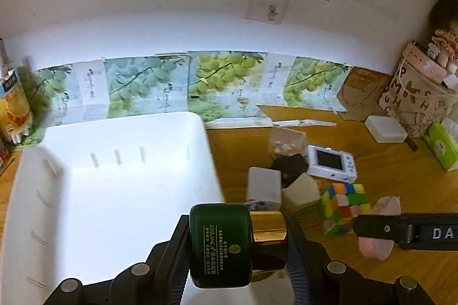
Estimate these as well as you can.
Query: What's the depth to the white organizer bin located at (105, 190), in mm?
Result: 309 millimetres
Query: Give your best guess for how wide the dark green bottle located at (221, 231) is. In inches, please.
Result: 1.0 inches
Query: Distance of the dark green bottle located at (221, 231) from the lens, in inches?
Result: 3.8 inches
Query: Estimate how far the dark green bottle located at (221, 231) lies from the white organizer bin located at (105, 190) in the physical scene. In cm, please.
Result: 27.7 centimetres
